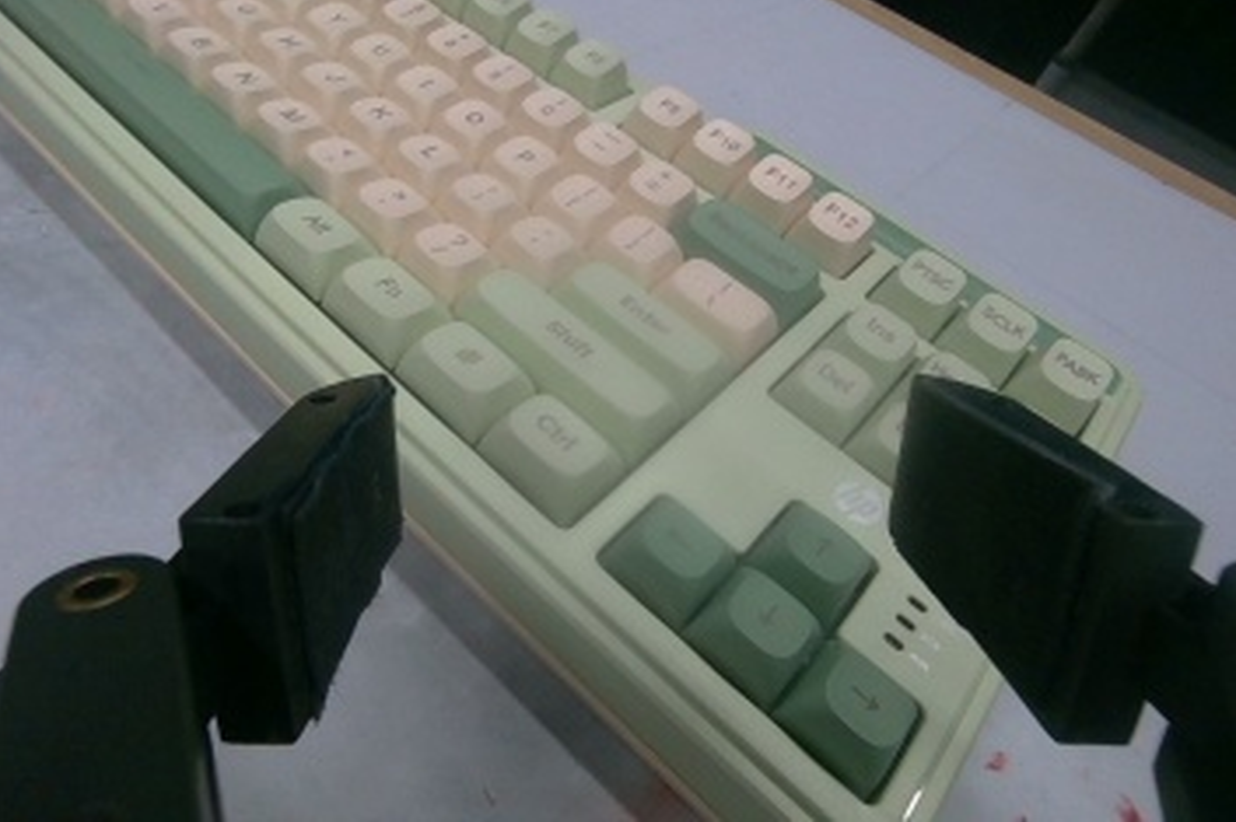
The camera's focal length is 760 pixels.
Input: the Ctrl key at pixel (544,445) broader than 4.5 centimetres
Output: no
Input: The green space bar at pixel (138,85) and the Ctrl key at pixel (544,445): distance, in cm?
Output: 13.4
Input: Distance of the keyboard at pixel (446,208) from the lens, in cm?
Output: 17.7
